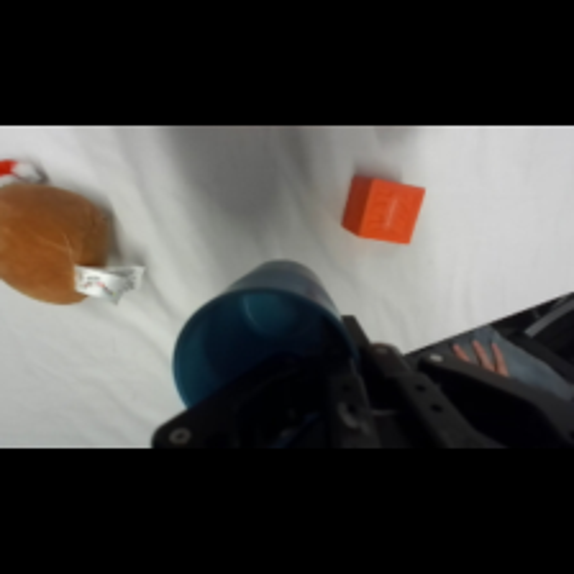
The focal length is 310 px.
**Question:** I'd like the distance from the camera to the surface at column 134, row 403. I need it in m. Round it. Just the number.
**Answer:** 0.40

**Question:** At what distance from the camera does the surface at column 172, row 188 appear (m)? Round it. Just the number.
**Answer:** 0.31

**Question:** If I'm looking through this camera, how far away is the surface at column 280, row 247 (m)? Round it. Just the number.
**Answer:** 0.35

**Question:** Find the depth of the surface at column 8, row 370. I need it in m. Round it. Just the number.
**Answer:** 0.36

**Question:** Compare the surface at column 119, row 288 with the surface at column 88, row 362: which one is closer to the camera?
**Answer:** surface at column 119, row 288

